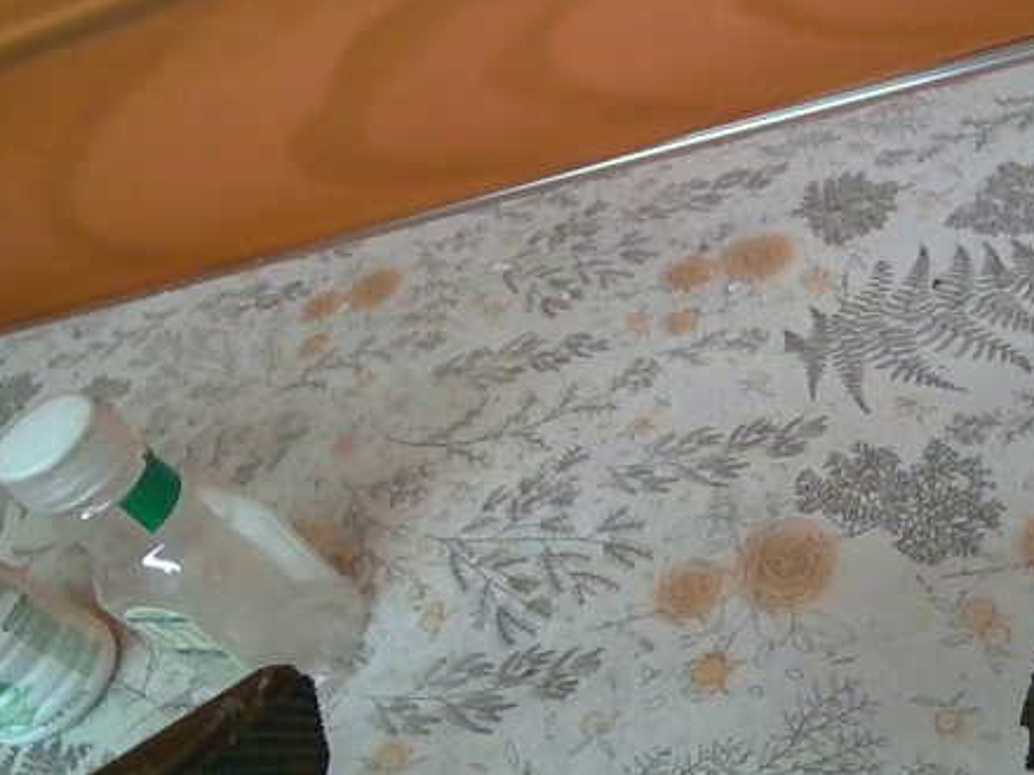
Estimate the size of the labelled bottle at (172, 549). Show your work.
Physical size ~ 16.5 cm
Opposite edges: (6, 437), (346, 668)
Apparent size = sqrt((346 - 6)**2 + (668 - 437)**2) = 411 px
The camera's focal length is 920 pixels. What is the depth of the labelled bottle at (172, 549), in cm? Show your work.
Depth = focal length * physical size / apparent size = 920 * 16.5 / 411 = 36.9 cm
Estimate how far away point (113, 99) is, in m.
0.632
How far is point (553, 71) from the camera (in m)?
0.612
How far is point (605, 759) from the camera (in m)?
0.343
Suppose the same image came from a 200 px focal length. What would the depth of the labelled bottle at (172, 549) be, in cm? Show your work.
Depth = focal length * physical size / apparent size = 200 * 16.5 / 411 = 8.0 cm
